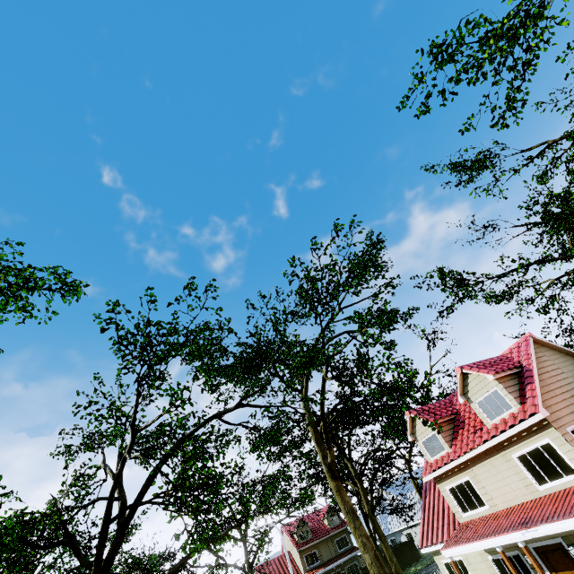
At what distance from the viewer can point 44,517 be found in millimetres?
8812

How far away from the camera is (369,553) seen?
19.5 metres

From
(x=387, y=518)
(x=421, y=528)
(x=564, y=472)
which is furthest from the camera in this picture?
(x=387, y=518)

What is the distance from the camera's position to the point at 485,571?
49.9 ft

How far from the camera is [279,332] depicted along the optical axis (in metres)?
26.8

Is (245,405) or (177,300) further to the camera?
(245,405)

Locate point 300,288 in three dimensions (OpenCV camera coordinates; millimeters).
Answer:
(893, 92, 19703)

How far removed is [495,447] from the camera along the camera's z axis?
44.4 feet

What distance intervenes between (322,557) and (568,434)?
41767 millimetres

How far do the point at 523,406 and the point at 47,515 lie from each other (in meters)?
17.9

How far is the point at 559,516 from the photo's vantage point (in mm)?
10039

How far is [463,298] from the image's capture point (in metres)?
26.6

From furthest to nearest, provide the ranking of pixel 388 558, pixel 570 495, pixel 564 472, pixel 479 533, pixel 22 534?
pixel 388 558 > pixel 479 533 > pixel 564 472 > pixel 570 495 > pixel 22 534

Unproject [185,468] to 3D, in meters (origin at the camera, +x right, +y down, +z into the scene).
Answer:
(-4.33, 7.73, 12.21)

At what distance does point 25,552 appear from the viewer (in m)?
8.51

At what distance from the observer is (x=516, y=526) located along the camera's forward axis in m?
11.3

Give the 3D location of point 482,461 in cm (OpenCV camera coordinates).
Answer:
(961, 859, 1413)

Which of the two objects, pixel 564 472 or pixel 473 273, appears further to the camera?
pixel 473 273

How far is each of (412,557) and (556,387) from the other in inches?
1536

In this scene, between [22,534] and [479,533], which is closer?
[22,534]

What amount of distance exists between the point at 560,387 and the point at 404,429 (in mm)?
14411

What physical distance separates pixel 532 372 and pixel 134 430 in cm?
1639

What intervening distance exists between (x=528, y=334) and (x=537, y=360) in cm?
156
